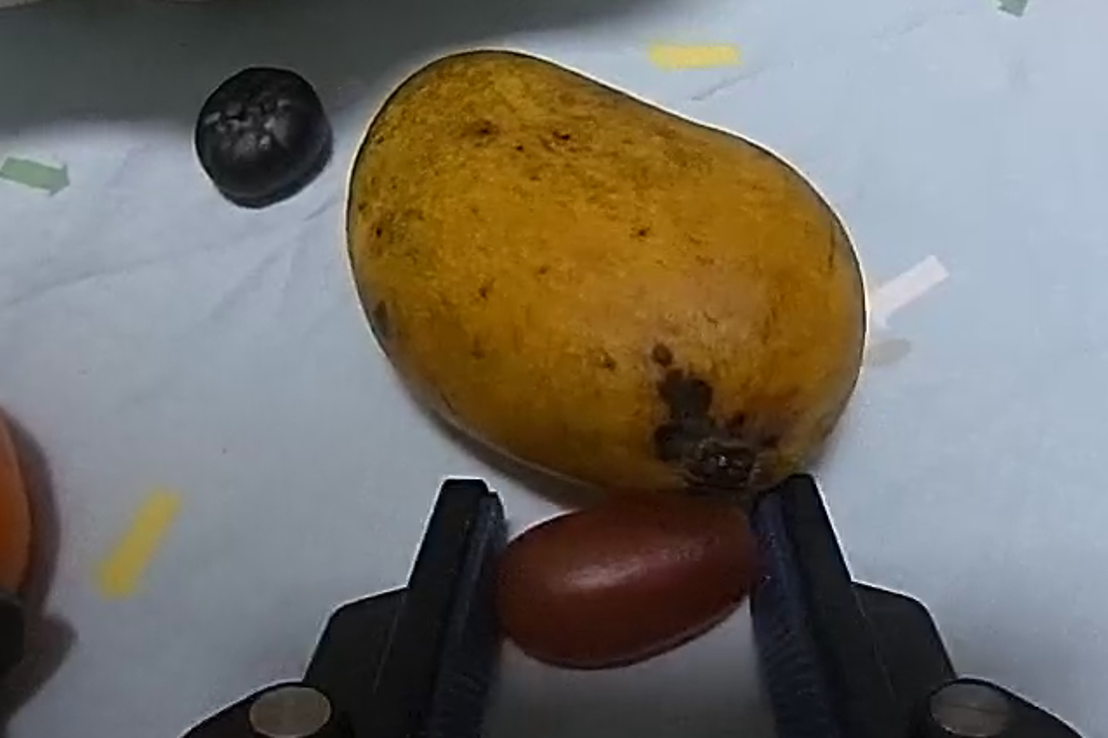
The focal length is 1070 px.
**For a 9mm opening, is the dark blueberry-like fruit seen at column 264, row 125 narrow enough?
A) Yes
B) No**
B)

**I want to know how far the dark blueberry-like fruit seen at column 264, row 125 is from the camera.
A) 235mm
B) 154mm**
B)

